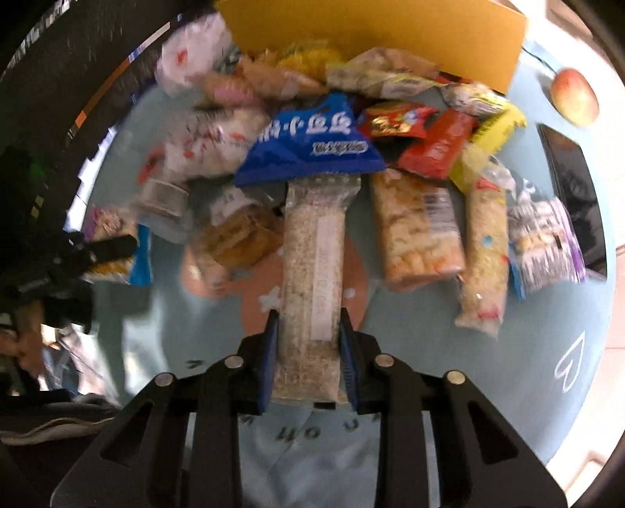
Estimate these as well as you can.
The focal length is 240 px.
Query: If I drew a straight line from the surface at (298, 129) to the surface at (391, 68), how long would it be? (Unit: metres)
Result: 0.109 metres.
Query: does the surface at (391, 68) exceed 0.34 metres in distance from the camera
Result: No.
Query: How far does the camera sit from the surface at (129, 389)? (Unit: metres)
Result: 0.180 metres.
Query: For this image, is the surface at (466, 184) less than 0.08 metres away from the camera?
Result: No.
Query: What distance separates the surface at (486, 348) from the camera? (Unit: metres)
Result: 0.116 metres.
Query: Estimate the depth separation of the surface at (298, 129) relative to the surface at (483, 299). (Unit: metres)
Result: 0.021 metres.
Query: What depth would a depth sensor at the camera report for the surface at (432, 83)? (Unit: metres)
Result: 0.116 metres.
